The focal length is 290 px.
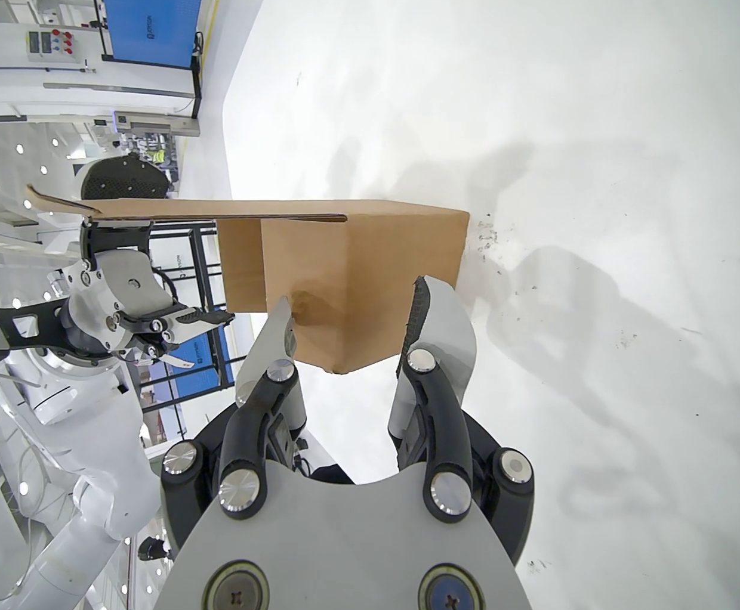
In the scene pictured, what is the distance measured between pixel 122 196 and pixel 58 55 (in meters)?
4.70

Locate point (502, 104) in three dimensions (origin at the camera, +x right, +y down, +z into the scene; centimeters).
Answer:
(6.1, -9.4, 12.7)

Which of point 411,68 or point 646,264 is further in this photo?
point 411,68

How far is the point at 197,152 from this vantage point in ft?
12.61

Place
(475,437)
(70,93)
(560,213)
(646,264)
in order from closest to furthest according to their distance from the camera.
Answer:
1. (475,437)
2. (646,264)
3. (560,213)
4. (70,93)

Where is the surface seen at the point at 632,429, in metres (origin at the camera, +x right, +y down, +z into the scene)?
(0.106, 0.050, 0.113)

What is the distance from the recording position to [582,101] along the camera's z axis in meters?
0.10

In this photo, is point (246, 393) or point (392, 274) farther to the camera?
point (392, 274)

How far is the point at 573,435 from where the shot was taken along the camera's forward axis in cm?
13.3

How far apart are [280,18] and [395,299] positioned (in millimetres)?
361

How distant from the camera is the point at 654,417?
0.11 meters

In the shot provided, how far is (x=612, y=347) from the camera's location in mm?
114

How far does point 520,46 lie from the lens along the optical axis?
0.375 feet

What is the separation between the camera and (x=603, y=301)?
113 mm

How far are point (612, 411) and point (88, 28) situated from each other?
196.88 inches

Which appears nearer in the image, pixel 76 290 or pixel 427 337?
pixel 427 337

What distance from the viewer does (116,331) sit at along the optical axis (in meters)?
0.20

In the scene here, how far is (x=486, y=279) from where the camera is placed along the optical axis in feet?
0.51

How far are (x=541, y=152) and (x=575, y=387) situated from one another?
0.10m

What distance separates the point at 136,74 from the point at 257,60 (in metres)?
4.45

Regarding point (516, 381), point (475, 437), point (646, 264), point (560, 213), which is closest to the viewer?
point (475, 437)

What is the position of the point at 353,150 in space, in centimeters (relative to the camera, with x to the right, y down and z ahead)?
(-1.5, -12.6, 22.7)

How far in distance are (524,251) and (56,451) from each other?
46.1 cm
